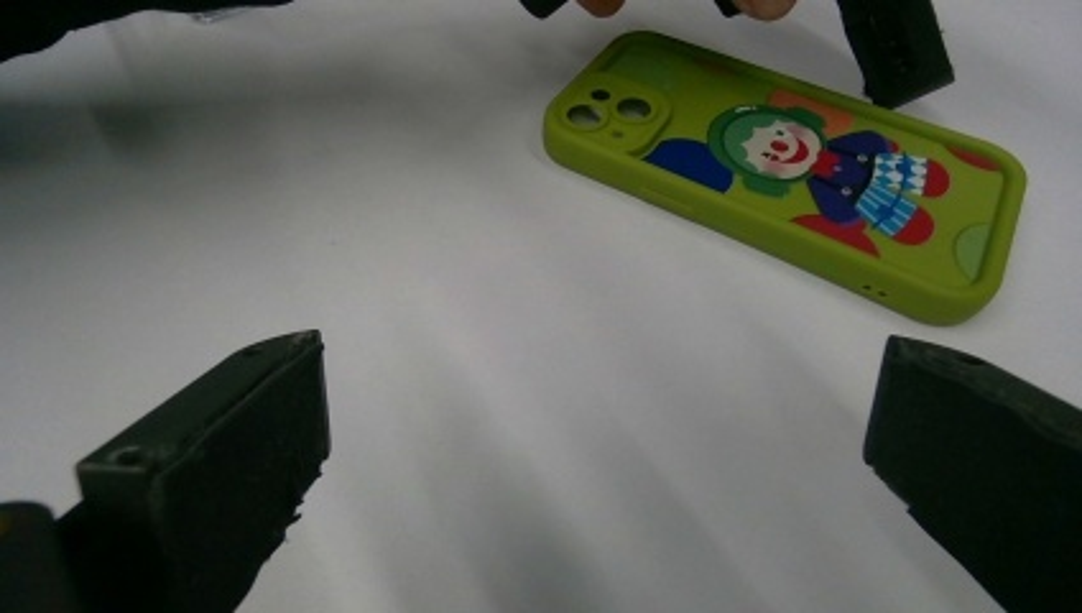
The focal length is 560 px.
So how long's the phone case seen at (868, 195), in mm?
Best guess, 150 millimetres.
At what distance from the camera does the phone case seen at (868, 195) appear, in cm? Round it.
About 18 centimetres from the camera.
